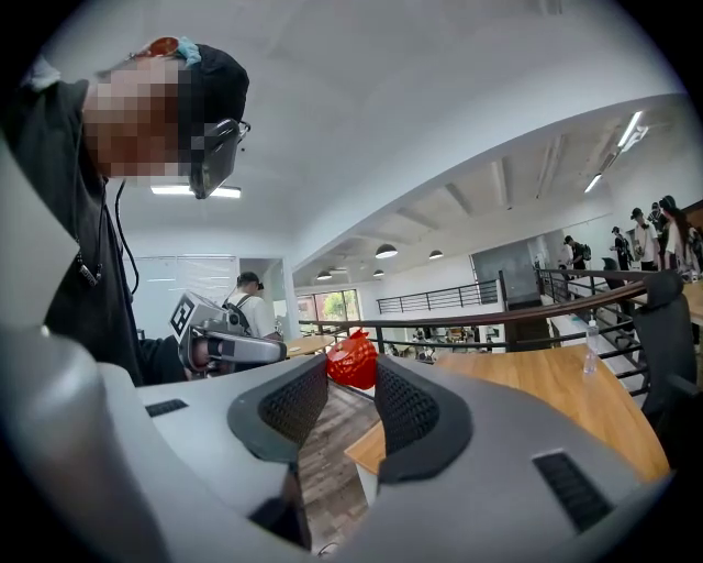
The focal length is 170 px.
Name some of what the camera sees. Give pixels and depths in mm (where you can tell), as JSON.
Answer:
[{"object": "long wooden bench", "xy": [571, 397]}, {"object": "black office chair", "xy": [665, 331]}, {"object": "dark metal railing", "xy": [461, 322], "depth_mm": 1047}, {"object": "clear water bottle", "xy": [592, 357]}]

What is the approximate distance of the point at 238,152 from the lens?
5.619 feet

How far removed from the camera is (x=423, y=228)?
5.047 meters

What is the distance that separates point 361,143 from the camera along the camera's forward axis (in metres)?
1.637

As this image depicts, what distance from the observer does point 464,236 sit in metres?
4.900

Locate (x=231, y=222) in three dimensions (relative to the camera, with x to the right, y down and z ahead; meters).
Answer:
(-2.100, -0.962, 2.430)

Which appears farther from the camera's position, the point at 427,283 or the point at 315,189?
the point at 427,283

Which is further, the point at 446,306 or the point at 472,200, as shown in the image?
the point at 446,306

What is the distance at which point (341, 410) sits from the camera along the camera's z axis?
1506 mm

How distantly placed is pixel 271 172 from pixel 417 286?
6.012 m

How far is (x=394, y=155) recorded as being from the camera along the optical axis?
51.52 inches

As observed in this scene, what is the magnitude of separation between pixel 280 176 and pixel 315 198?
749 millimetres

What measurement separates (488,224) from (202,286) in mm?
7243

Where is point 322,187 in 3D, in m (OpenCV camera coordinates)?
(-0.440, -1.341, 2.257)

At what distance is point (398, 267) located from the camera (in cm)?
692.3

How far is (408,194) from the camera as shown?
4.145ft

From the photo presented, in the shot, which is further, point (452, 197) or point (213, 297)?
point (452, 197)

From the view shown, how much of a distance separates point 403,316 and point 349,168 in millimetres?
6180
